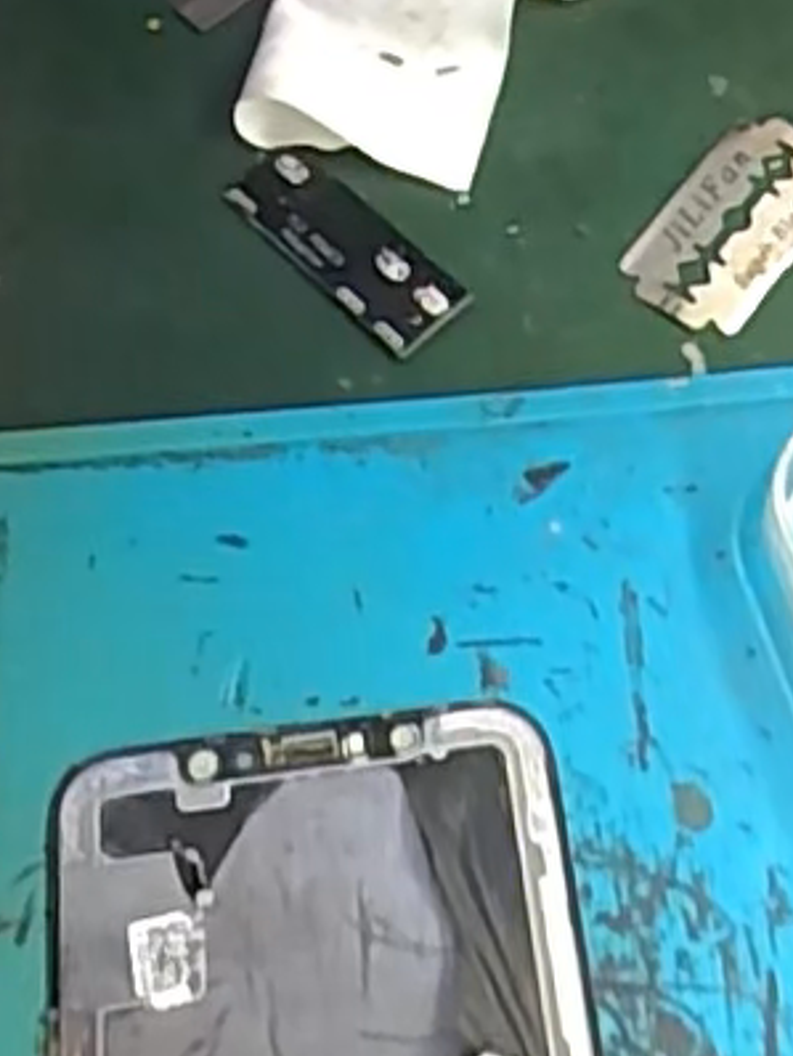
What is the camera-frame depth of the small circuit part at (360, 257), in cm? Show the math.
Opposite edges: (251, 166), (437, 334)
True size across the view ≈ 4.0 cm
Apparent size = √((437 - 251)² + (334 - 166)²) = 251 px
Focal length ≈ 1490 px
Depth = focal length · true size / apparent size = 1490 · 4.0 / 251 = 23.7 cm
